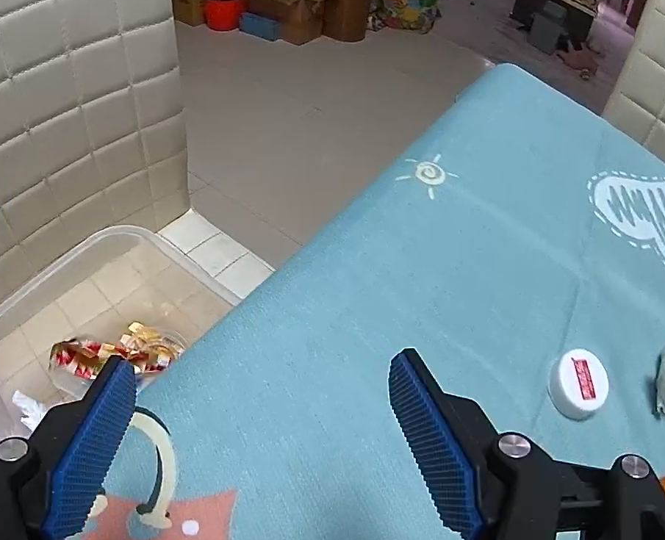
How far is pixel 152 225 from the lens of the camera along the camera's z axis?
0.614m

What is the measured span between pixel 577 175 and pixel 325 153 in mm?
1231

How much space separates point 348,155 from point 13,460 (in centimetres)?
153.3

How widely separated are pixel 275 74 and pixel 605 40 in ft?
10.989

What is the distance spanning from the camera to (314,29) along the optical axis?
2.013 m

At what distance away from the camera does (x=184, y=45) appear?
1.890 m

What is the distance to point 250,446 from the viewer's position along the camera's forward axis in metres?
0.188

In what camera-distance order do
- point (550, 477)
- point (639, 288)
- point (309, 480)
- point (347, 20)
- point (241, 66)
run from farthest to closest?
point (347, 20) → point (241, 66) → point (639, 288) → point (309, 480) → point (550, 477)

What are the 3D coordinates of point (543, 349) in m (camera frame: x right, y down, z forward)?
(0.125, 0.047, 0.242)

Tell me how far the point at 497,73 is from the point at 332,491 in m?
0.458

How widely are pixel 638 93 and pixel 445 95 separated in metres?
1.543

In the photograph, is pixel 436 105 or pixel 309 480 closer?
pixel 309 480

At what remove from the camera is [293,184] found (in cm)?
141.0

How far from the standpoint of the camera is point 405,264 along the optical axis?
264 mm

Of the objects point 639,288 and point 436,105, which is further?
point 436,105

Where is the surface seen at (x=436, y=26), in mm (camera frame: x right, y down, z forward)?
(682, -1446, 2413)

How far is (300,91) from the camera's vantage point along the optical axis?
173.8 cm

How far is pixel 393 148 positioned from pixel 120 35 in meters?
1.303

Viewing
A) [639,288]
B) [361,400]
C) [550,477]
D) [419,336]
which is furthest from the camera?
[639,288]

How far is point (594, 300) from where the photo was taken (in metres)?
0.270

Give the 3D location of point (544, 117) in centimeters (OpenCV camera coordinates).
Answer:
(22.0, -14.9, 40.6)

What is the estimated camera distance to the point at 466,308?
0.251m

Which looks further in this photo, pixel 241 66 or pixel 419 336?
pixel 241 66
